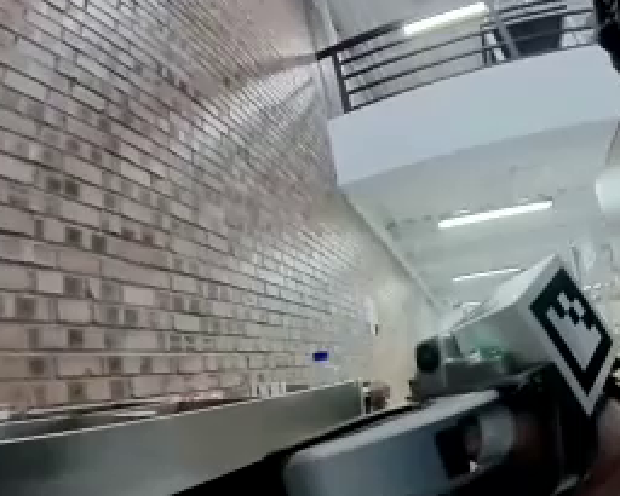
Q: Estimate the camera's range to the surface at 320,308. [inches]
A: 81 inches
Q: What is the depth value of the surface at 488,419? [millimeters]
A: 150 millimeters
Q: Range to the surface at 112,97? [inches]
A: 40 inches
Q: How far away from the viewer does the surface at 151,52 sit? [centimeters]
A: 123 centimeters
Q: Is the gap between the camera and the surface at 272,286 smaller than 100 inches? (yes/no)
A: yes
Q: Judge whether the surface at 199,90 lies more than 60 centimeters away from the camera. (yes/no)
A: yes
